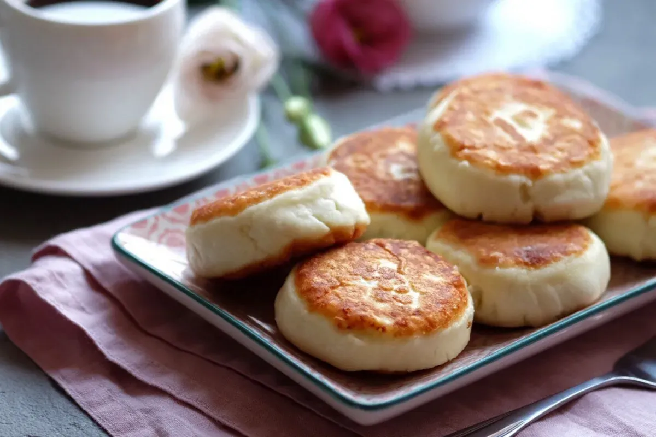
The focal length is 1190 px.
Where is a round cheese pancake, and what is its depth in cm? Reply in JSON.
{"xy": [376, 307], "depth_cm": 37.4}
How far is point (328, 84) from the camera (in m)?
0.608
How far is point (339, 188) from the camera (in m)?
0.398
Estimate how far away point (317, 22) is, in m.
0.611
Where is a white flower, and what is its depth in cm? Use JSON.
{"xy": [220, 63], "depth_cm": 54.6}
